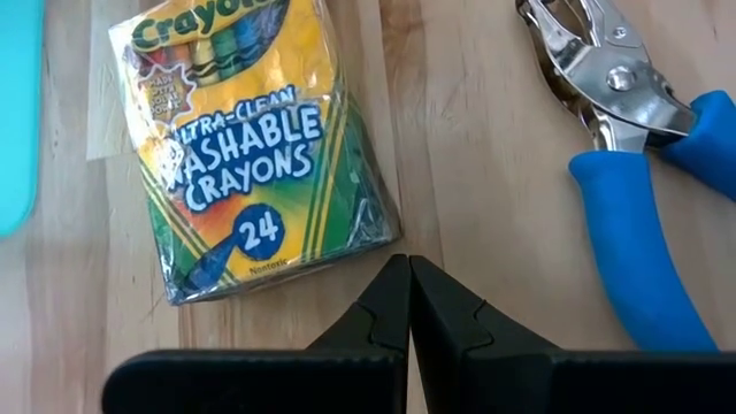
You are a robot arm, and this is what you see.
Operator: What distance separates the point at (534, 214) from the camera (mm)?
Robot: 120
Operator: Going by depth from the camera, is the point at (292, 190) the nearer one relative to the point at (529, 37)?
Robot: Yep.
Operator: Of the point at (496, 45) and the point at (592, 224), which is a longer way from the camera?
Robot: point at (496, 45)
